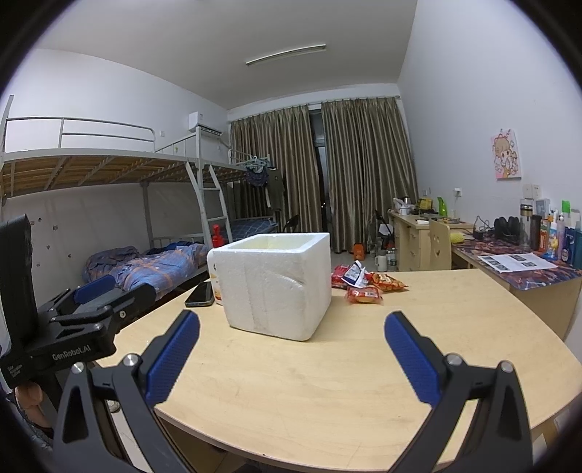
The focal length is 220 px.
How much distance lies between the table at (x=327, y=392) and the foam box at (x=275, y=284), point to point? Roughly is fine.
18cm
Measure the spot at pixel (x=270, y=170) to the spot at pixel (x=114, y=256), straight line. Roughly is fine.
267cm
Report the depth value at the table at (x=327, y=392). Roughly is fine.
24cm
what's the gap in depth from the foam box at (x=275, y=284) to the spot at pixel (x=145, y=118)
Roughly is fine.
179cm
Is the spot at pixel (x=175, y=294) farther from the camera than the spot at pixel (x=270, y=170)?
nope
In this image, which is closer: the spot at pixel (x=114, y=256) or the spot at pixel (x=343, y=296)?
the spot at pixel (x=343, y=296)
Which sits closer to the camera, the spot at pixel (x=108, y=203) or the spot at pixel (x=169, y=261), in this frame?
the spot at pixel (x=169, y=261)
